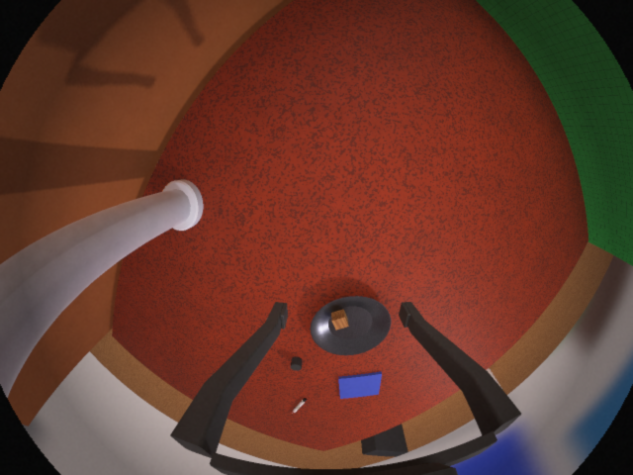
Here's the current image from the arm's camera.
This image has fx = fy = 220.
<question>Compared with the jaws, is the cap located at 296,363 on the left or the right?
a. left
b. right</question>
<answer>a. left</answer>
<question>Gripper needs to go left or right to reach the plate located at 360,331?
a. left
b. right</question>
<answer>b. right</answer>
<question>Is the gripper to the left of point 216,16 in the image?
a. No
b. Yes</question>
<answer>a. No</answer>
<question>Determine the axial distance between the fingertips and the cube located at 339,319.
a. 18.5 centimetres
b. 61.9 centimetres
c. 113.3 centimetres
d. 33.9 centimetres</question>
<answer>a. 18.5 centimetres</answer>
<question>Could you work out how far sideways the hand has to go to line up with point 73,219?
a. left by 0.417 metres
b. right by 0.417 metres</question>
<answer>a. left by 0.417 metres</answer>
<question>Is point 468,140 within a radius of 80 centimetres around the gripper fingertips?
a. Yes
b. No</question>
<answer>a. Yes</answer>
